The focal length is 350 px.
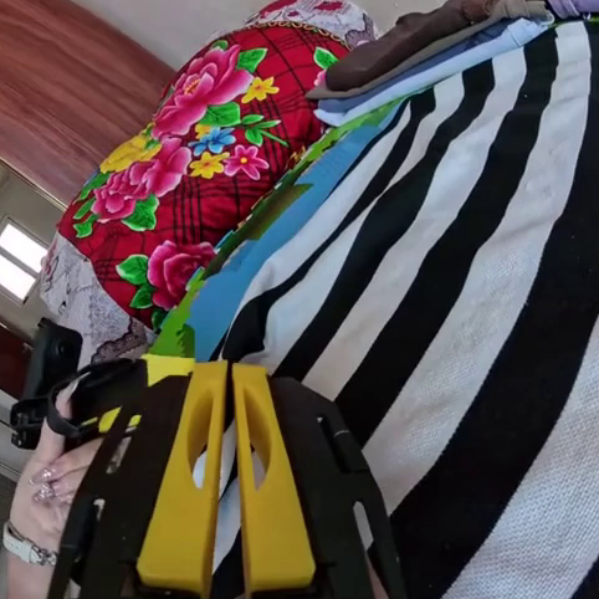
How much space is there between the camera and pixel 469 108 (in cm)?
35.0

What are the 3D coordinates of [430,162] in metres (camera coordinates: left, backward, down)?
(-0.129, -0.326, -0.134)

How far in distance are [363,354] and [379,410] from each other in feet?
0.157

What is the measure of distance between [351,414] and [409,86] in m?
0.592

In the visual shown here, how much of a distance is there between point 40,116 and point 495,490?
1924mm

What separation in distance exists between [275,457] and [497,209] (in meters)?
0.233

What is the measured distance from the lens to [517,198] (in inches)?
8.70

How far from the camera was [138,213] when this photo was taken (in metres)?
0.698

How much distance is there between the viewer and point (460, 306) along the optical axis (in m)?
0.200

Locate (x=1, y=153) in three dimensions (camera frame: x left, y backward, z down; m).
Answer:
(1.288, -1.174, -0.757)

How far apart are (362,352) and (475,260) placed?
0.310 ft

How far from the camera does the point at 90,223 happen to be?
776mm

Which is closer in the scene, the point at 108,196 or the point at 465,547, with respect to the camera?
the point at 465,547

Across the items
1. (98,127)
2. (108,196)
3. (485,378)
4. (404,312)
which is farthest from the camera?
(98,127)

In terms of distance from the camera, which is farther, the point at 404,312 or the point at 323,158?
the point at 323,158

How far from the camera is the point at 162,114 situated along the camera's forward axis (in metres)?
0.950

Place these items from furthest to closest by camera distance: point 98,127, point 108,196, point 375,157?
1. point 98,127
2. point 108,196
3. point 375,157

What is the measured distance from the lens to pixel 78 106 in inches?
52.23

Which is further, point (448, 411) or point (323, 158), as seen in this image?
point (323, 158)

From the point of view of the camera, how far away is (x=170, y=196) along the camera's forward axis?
68.4 cm

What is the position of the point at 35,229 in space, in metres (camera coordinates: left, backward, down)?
(4.125, -4.592, -1.343)

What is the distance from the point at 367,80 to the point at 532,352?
650 millimetres

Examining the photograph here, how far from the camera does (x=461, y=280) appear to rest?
0.696 feet
